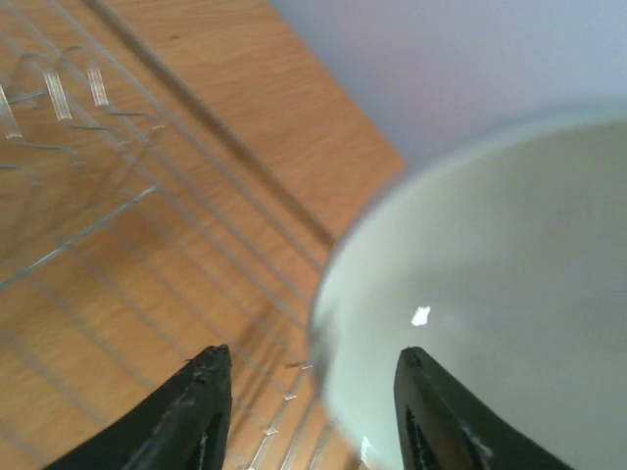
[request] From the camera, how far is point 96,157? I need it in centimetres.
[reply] 33 centimeters.
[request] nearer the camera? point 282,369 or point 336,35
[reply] Point 282,369.
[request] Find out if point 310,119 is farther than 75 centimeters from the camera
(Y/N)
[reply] N.
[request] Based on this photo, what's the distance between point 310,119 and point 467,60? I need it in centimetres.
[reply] 27 centimeters.
